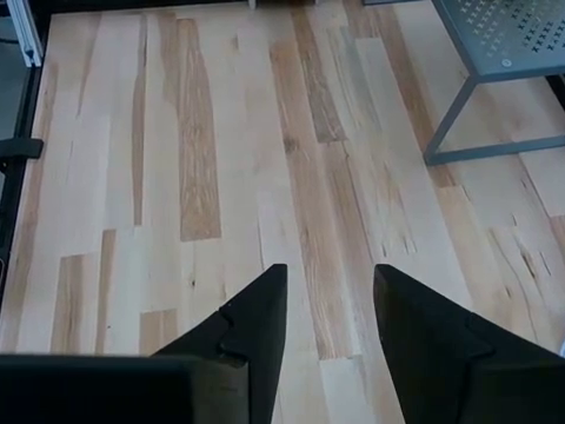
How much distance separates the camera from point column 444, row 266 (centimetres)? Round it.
42
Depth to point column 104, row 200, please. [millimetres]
458
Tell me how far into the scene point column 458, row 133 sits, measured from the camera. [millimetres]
505
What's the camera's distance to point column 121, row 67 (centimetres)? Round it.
55
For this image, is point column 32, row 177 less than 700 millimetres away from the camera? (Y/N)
Y
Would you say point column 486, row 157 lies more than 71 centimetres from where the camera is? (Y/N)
N
